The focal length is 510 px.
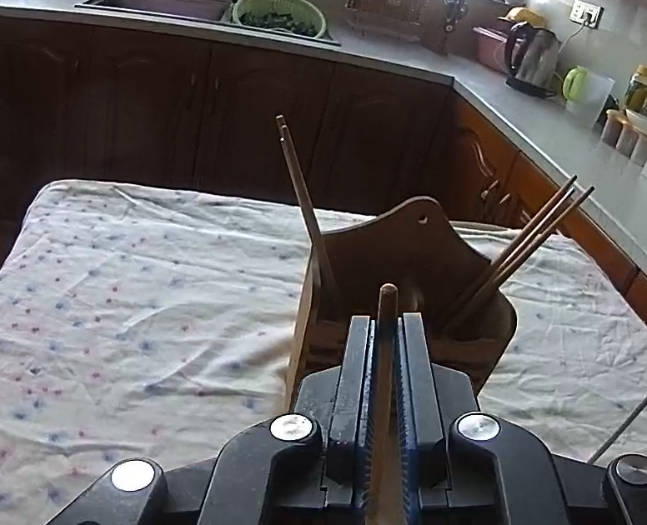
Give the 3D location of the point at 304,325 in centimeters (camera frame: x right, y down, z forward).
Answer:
(-1.3, 4.2, 33.9)

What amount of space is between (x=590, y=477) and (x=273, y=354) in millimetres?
404

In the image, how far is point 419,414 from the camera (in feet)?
0.293

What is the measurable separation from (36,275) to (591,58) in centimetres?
180.5

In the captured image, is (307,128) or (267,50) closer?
(267,50)

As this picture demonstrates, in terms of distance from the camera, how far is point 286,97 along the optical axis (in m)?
1.425

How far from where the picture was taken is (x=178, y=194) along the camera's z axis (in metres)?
0.637

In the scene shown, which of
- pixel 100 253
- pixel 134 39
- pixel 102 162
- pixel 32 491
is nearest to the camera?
pixel 32 491

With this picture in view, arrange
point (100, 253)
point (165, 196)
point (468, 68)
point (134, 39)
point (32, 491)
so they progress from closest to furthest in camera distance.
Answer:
point (32, 491) < point (100, 253) < point (165, 196) < point (134, 39) < point (468, 68)

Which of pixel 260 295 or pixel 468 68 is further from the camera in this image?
pixel 468 68

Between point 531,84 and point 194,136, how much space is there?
108.7 cm

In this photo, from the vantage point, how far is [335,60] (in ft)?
4.500

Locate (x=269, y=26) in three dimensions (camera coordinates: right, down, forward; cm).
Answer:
(-18.7, -75.1, 152.8)

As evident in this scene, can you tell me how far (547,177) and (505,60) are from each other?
2.324 feet

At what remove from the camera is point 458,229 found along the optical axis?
2.382ft

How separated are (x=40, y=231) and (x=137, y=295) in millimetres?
154

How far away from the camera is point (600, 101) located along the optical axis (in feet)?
4.306

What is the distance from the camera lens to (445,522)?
2.85 inches

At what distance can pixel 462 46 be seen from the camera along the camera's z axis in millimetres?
1808

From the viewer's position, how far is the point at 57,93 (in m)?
1.320

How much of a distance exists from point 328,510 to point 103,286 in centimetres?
45.9

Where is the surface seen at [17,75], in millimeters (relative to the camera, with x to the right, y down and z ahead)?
(-930, -515, 1263)

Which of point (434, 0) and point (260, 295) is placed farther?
point (434, 0)
